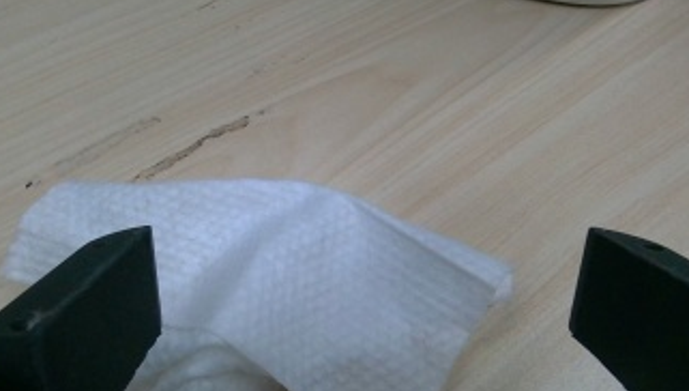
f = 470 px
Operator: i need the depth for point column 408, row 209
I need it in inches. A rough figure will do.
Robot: roughly 7 inches
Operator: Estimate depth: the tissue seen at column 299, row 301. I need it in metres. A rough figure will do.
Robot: roughly 0.13 metres
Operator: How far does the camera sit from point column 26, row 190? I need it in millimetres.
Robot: roughly 173 millimetres
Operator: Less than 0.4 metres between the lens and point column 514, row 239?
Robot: yes
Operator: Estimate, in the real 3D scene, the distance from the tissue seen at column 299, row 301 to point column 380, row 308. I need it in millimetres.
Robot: roughly 25 millimetres
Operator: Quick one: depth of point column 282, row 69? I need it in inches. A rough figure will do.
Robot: roughly 8 inches
